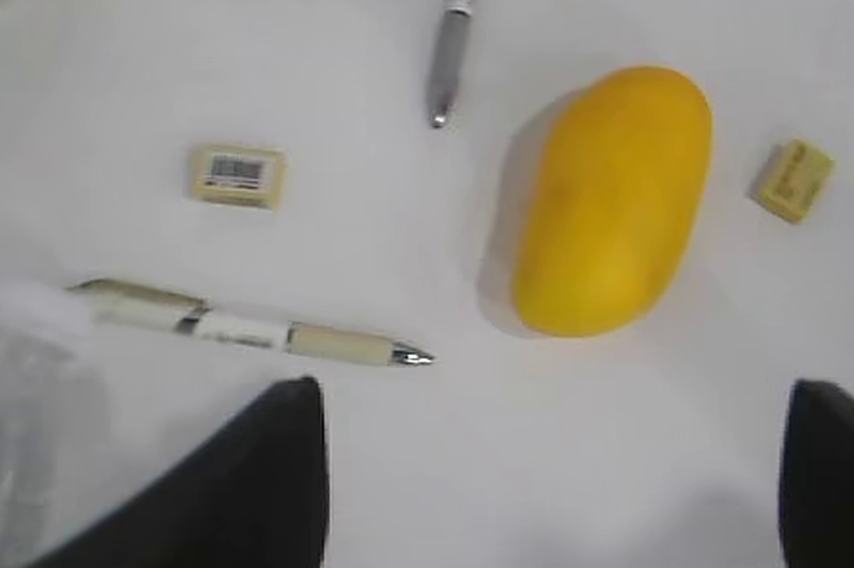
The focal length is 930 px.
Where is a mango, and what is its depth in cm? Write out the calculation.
Location: (612, 199)
Edges: (577, 337), (652, 67)
Span in pixels = sqrt((652 - 577)**2 + (337 - 67)**2) = 280 px
Real span ~ 11.2 cm
Distance = focal length * real span / span in pixels = 930 * 11.2 / 280 = 37.2 cm
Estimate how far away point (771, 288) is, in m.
0.39
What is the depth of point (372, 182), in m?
0.39
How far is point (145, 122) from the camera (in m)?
0.38
